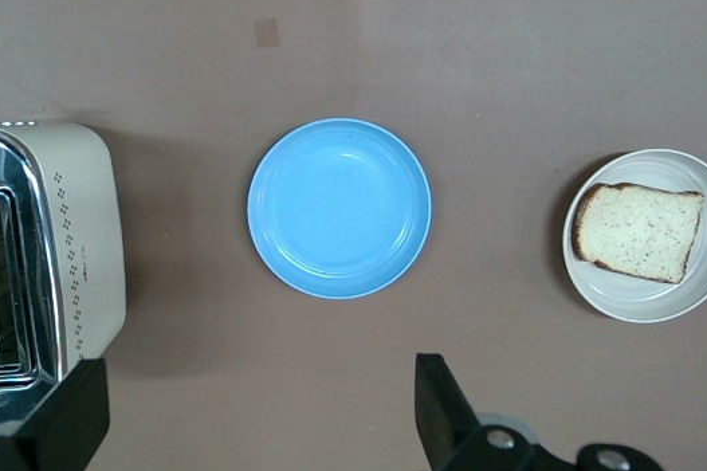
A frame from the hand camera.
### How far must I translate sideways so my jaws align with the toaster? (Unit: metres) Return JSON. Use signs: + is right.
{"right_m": -0.204}

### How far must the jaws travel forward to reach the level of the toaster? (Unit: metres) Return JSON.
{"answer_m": 0.232}

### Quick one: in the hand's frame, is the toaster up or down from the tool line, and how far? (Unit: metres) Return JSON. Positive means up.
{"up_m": 0.023}

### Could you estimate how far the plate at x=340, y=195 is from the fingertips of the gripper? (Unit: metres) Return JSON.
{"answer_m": 0.419}

